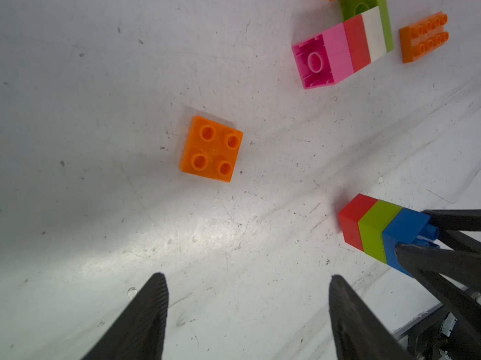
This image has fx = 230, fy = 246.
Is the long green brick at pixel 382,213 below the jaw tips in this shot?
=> No.
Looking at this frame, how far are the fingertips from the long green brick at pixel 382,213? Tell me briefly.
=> Around 5 inches, I'd say.
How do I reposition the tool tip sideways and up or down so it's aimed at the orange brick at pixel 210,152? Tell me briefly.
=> Shift 1 inch left and 1 inch up.
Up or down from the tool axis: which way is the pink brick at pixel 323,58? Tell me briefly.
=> It's up.
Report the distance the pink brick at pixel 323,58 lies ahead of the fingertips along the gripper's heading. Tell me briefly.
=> About 4 inches, forward only.
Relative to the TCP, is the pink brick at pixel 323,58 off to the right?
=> Yes.
